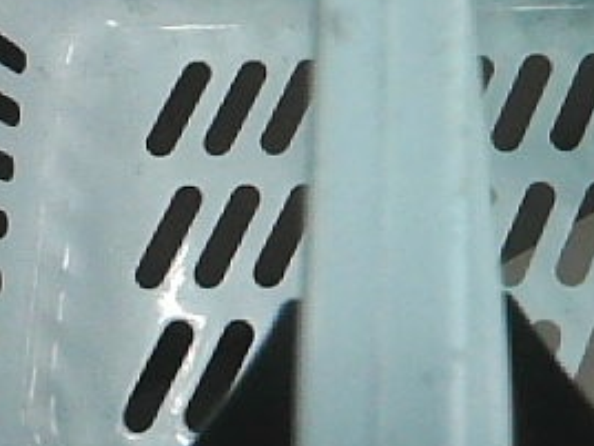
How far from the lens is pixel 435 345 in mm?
83

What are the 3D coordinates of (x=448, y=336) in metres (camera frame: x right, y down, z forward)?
(0.011, 0.008, 0.083)

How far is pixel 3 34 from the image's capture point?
1.077 feet

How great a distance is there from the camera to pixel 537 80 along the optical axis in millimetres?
334

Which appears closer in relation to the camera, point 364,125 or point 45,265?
point 364,125

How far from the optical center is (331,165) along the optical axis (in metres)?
0.083

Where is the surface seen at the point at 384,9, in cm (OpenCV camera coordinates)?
(0.6, -1.6, 8.1)

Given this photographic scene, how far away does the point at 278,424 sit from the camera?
9.1 cm

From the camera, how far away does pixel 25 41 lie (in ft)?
1.108

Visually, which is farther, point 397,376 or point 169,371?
point 169,371

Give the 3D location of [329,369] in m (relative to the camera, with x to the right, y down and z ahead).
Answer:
(0.002, 0.011, 0.084)

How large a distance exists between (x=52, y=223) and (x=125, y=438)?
0.222 ft

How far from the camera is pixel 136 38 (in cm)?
35.9

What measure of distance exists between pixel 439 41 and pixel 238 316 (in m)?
0.264

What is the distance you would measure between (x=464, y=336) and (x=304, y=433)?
15 millimetres

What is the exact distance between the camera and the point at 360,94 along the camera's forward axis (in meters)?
0.082

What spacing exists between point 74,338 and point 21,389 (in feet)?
0.066

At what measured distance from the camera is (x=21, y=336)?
1.098 feet

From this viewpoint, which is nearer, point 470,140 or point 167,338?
point 470,140

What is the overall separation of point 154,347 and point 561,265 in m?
0.125

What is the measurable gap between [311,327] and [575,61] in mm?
268
